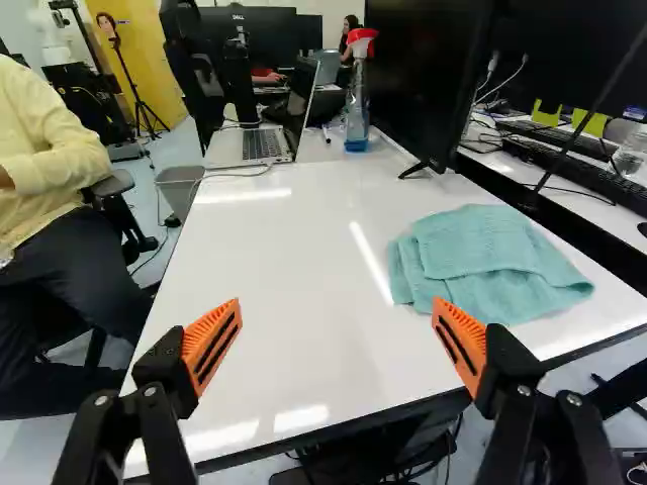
foreground pick, the spot at pixel 309,375 vs the spot at pixel 426,32: spot at pixel 309,375
3D dist the spot at pixel 309,375 to the black monitor near 430,80 (inches): 22
depth reading for the spot at pixel 354,263 (inches): 13
farther from viewpoint the spot at pixel 342,372 vs the black monitor near 430,80: black monitor near 430,80
